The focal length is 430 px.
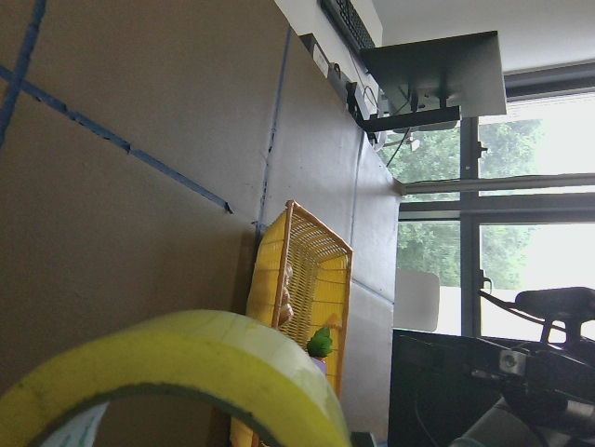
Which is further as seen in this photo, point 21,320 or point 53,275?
point 53,275

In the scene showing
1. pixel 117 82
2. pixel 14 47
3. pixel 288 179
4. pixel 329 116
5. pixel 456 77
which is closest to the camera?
pixel 14 47

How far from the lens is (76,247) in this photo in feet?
1.39

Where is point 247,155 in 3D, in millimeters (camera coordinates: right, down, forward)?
(-80, -111, 686)

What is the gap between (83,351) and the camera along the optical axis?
0.338ft

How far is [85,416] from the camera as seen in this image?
0.11m

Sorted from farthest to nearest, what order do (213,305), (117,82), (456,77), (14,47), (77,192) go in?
(456,77)
(213,305)
(117,82)
(77,192)
(14,47)

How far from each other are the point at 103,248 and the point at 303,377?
1.303 ft

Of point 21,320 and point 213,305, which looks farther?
point 213,305

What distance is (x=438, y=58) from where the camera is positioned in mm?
1065

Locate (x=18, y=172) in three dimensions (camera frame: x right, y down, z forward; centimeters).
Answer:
(-24.3, -4.6, 37.4)

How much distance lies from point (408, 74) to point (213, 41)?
0.69 metres

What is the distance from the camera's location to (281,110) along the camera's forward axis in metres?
0.79

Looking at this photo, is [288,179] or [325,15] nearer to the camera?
[288,179]

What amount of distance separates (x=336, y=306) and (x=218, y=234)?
34.6 cm

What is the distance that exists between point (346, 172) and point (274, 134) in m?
0.34

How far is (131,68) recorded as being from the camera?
485mm

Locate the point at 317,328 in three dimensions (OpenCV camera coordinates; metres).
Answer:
(0.038, 0.200, 0.849)

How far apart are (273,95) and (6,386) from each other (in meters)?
0.58

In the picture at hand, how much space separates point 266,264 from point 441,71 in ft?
2.51

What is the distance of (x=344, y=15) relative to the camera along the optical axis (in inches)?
50.29

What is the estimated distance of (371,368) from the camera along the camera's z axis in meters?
1.18

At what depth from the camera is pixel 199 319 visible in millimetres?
116
